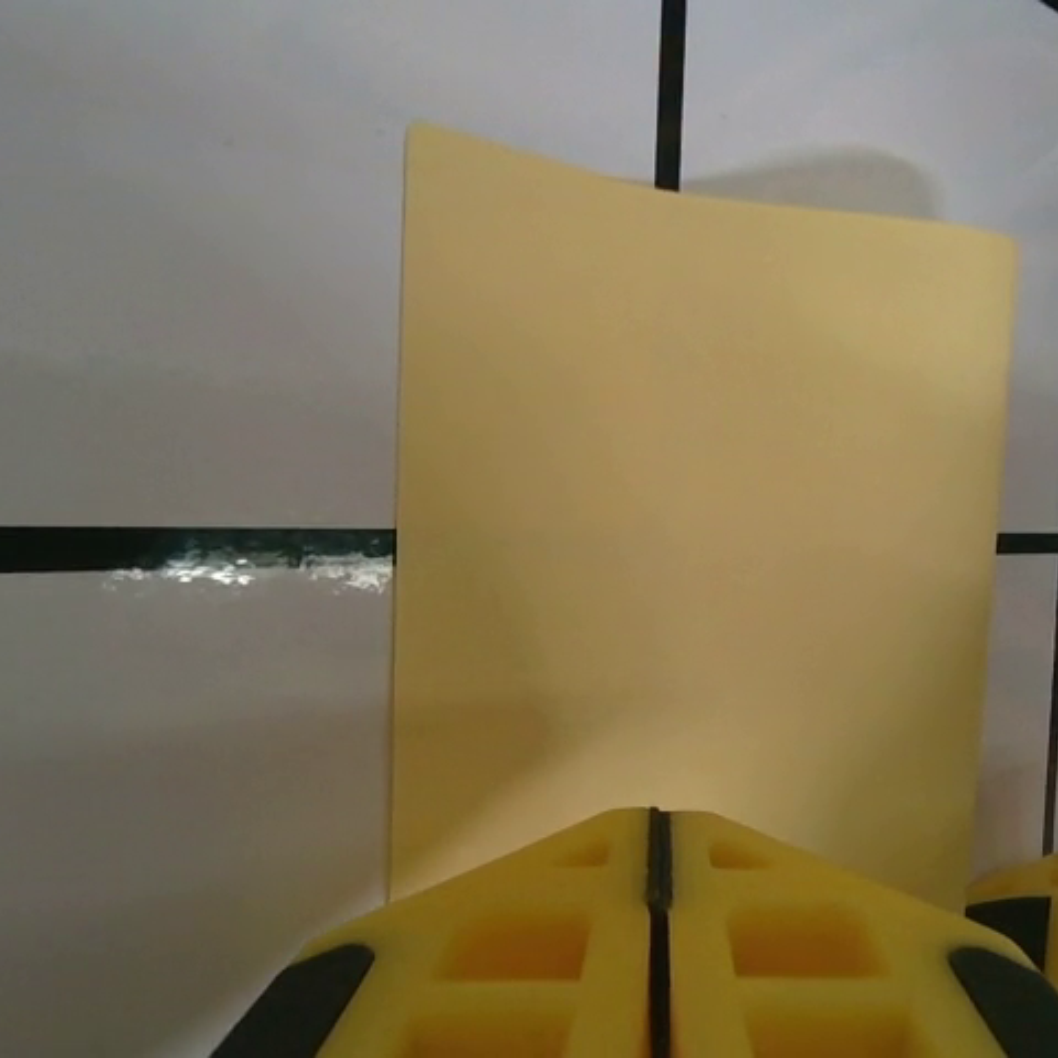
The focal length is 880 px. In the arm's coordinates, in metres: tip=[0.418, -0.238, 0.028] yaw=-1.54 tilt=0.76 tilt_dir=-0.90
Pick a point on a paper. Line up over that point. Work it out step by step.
Paper: pixel (704, 428)
Going straight down, the gripper lands at: (573, 806)
Error right in the image ~ 0.019 m
Error up in the image ~ 0.047 m
Image right, in the arm's axes = (cos(yaw), sin(yaw)) = (cos(-1.54), sin(-1.54)) = (0.031, -1.000)
Image up, in the arm's axes = (-sin(yaw), cos(yaw)) = (1.000, 0.031)
Move = error right * image right + error up * image up = 0.019 * (0.031, -1.000) + 0.047 * (1.000, 0.031) = (0.048, -0.018) m
Goal = tip + move = (0.418, -0.238) + (0.048, -0.018) = (0.466, -0.256) m
Length of the move = sqrt(0.048**2 + (-0.018)**2) = 0.051 m
Lined up to begin with (within 0.02 m)? 0.051 >= 0.02, so no
